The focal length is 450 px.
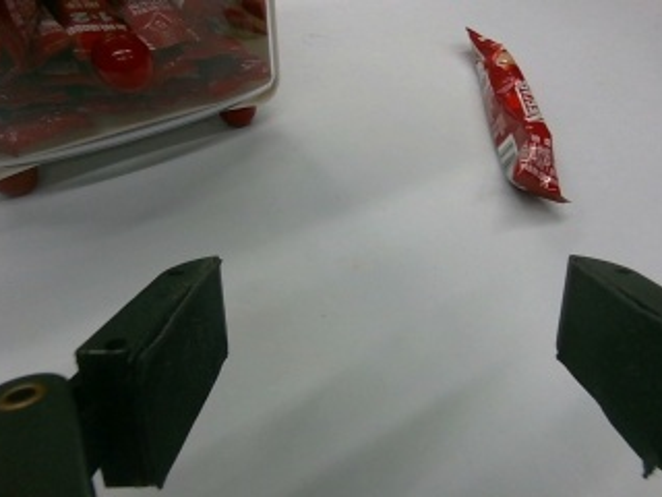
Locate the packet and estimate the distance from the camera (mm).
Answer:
[520, 114], 190 mm

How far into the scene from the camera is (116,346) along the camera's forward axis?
0.067 m

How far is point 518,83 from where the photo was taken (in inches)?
8.11

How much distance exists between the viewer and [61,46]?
14.5cm

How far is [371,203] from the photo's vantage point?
180mm

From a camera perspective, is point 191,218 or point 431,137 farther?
point 431,137

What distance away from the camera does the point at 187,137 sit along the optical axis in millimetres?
207

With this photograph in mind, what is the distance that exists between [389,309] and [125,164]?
0.129 m

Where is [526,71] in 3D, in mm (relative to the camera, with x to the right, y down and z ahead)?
(114, -103, 255)

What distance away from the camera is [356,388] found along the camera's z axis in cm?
12.9

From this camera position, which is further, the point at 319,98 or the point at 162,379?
the point at 319,98

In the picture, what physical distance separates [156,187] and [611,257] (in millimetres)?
180

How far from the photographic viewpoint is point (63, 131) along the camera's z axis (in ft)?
0.531

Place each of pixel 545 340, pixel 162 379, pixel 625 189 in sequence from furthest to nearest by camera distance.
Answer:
pixel 625 189, pixel 545 340, pixel 162 379

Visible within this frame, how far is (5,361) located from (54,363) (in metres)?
0.014

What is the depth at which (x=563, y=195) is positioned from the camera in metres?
0.184

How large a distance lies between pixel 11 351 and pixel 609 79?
309 millimetres

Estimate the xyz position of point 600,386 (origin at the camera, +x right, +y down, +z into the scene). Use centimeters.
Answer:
(5.0, 2.5, 7.9)
